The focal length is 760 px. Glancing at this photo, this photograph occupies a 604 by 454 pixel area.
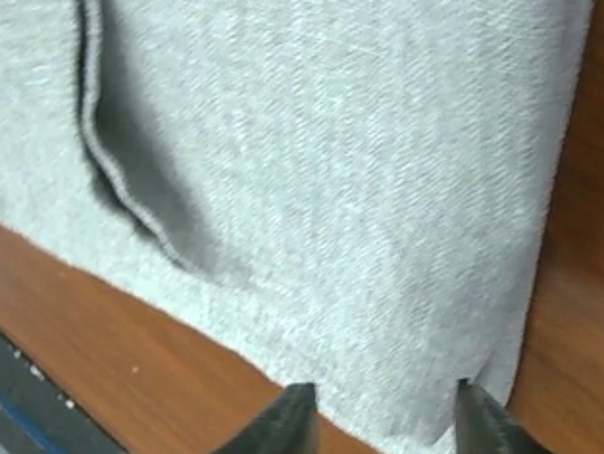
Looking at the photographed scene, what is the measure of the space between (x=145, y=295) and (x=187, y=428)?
72 millimetres

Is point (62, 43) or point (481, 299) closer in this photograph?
point (481, 299)

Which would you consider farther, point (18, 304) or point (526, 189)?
point (18, 304)

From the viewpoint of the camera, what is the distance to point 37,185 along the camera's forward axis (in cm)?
29.4

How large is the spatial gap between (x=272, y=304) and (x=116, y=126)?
71 millimetres

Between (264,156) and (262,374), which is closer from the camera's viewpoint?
(264,156)

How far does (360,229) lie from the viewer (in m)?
0.195

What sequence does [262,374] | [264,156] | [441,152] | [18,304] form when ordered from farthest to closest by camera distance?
[18,304] → [262,374] → [264,156] → [441,152]

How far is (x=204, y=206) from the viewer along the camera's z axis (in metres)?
0.235

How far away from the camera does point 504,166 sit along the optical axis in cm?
14.8

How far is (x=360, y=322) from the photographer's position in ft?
0.689

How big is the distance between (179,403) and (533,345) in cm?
17.6

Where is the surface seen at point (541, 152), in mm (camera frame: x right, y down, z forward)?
(46, -14, 143)

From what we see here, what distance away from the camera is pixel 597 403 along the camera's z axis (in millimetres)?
176

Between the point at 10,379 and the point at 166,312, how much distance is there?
17.5 cm

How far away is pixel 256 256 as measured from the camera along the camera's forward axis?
0.230m

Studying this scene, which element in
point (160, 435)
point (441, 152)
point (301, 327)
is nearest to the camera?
point (441, 152)

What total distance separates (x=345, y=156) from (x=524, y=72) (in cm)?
6.2

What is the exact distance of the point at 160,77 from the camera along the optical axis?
0.722ft

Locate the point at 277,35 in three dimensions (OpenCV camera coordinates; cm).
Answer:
(-0.5, -4.5, 18.7)

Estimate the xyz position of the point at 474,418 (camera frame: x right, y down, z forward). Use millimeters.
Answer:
(28, 31, 117)

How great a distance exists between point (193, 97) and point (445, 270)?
3.44 inches

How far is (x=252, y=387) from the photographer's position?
0.896 feet
